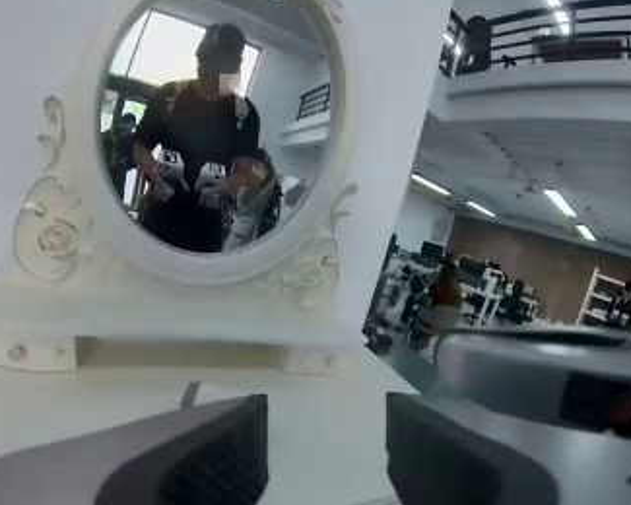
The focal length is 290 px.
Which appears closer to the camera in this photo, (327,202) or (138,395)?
(138,395)

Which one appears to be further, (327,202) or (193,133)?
(327,202)

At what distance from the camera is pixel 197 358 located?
21.46 inches

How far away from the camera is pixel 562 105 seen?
1.74 m

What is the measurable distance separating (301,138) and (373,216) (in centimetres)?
27.2

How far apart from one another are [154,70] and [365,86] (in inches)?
17.04

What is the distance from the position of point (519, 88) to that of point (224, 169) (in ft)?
9.05

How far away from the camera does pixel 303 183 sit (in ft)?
2.02

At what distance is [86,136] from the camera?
15.18 inches

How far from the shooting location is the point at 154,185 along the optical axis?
484 mm

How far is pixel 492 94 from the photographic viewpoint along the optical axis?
90.02 inches

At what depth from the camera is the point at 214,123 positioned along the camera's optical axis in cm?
50.6

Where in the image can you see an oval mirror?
(218,131)

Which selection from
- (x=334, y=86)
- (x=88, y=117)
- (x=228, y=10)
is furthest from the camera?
(x=334, y=86)

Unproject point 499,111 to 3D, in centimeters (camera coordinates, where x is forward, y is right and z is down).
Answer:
(222.7, 165.6, -128.6)

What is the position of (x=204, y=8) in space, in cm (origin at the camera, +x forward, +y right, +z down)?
(42.7, -20.5, -44.1)

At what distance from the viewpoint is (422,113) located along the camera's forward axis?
75.1cm

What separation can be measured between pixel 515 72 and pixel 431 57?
217.4cm
